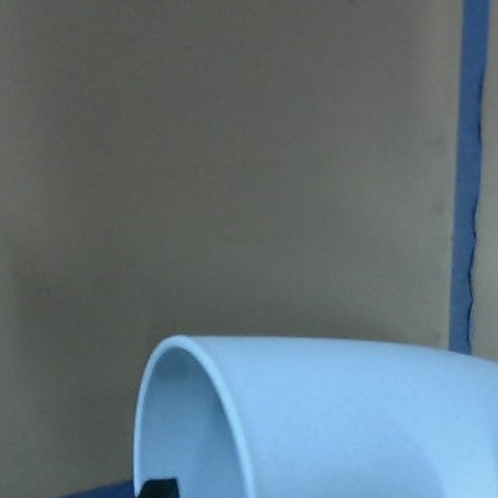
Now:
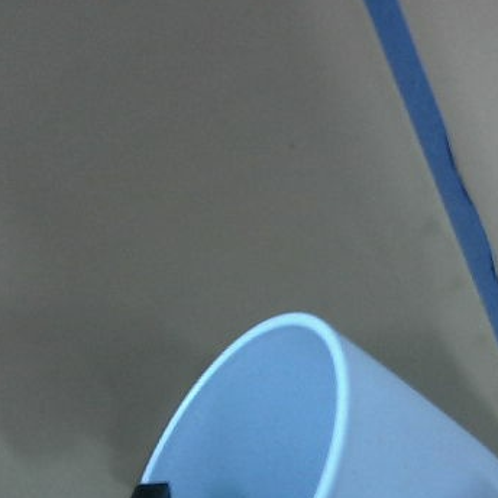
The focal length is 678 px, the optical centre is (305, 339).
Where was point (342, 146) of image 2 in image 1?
[393, 30]
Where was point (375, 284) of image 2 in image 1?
[370, 175]
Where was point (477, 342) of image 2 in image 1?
[433, 274]
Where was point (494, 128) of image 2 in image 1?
out of view
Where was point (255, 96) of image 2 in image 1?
out of view
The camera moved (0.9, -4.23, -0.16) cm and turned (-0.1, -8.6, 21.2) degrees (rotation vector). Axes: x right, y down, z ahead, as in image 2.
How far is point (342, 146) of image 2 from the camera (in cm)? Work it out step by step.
Match in image 1: (393, 30)
Lens distortion: small
With the camera's turn undone = (393, 30) rotated by (0.1, 8.6, -21.2) degrees = (375, -7)
Disparity in y = -7 − 146 = -153 px
Pixels from centre = -7 − 339 = -346 px
Depth = (focal length × move down − pixels from centre × move ahead) ÷ disparity = (678 × (-4.23) − (-346) × (-0.16)) ÷ (-153) = (-2867.94 − 55.36) ÷ (-153) = -2923.3 ÷ (-153) = 19.1 cm
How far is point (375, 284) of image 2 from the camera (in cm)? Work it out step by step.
Match in image 1: (370, 175)
Lens distortion: small
With the camera's turn undone = (370, 175) rotated by (0.1, 8.6, -21.2) degrees = (407, 139)
Disparity in y = 139 − 284 = -145 px
Pixels from centre = 139 − 339 = -200 px
Depth = (focal length × move down − pixels from centre × move ahead) ÷ disparity = (678 × (-4.23) − (-200) × (-0.16)) ÷ (-145) = (-2867.94 − 32) ÷ (-145) = -2899.94 ÷ (-145) = 20.0 cm
